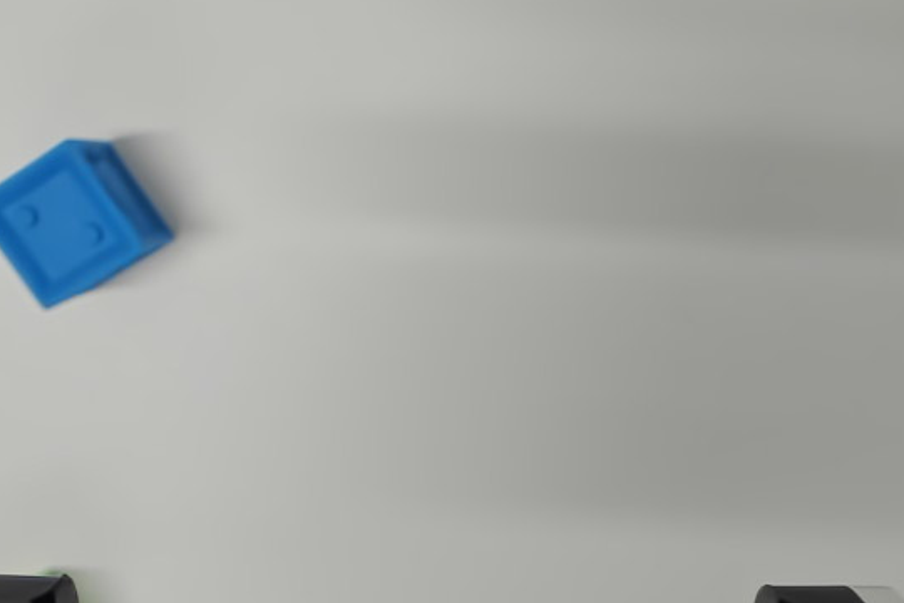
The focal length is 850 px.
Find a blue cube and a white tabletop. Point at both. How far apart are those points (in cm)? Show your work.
Blue cube: at (69, 220), depth ≈ 36.7 cm
White tabletop: at (521, 394), depth ≈ 43.7 cm
Gap in the image plane ≈ 21.6 cm
Depth gap = 43.7 − 36.7 = 7.0 cm
Distance = √(gap in the image plane² + depth gap²) = √(21.6² + 7.0²) = 22.7 cm
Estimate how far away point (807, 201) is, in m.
0.419
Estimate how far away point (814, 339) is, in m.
0.434
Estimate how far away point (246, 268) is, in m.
0.421
